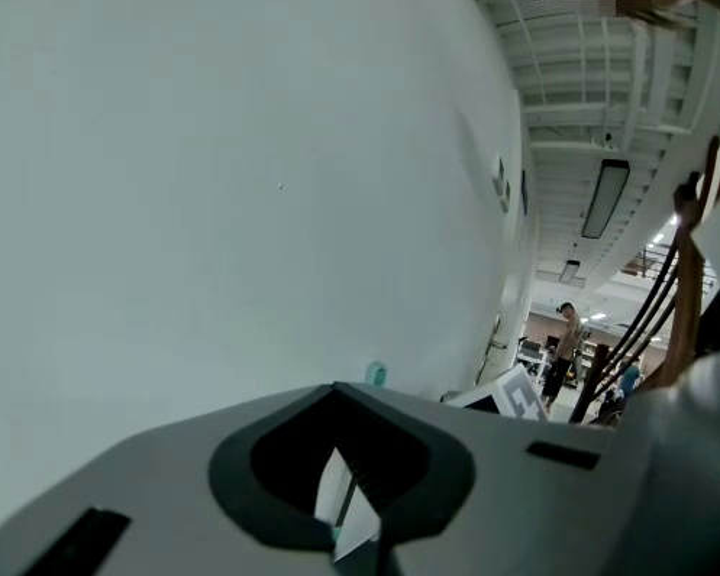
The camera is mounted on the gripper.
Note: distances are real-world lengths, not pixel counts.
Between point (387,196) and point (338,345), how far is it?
16 cm.
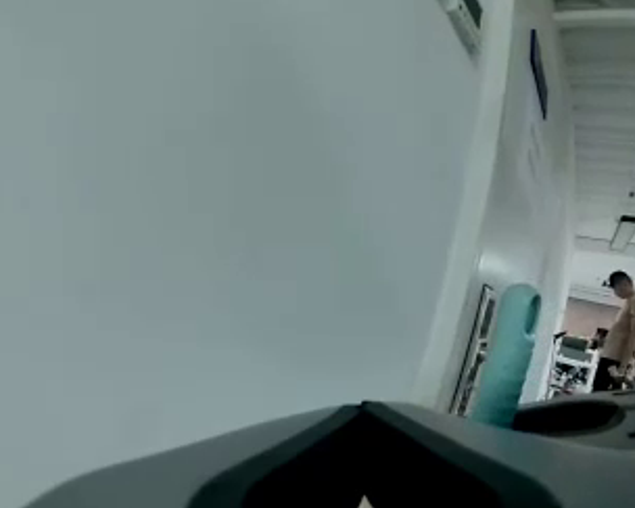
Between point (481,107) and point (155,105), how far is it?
45 cm.
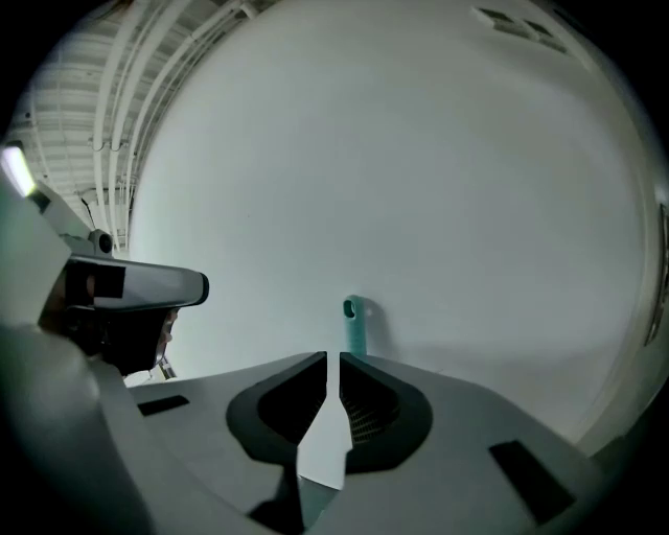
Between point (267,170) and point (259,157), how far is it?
4 cm.
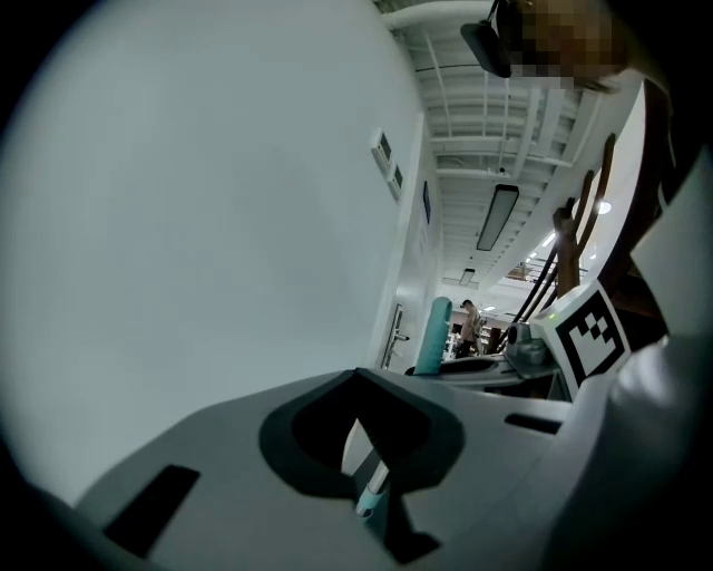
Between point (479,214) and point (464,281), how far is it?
232 cm.
